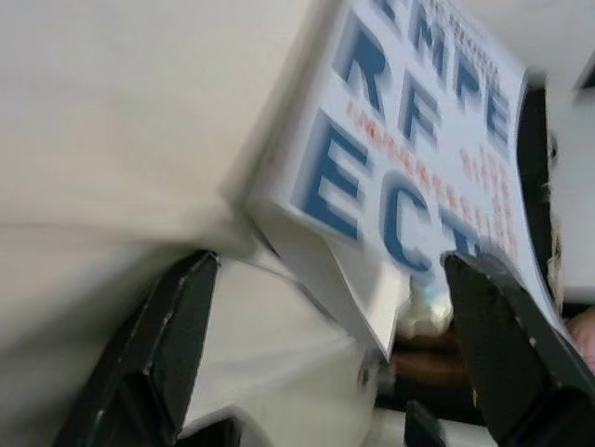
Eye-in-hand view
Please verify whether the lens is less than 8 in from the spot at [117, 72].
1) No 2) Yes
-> 2
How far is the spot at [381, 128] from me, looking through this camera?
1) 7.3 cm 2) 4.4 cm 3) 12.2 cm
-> 3
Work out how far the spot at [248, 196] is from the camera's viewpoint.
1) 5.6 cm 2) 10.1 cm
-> 2
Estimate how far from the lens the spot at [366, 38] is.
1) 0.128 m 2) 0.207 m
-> 1
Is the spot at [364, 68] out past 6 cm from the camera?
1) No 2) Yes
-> 2
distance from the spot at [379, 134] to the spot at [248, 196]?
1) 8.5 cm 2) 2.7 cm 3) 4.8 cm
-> 3
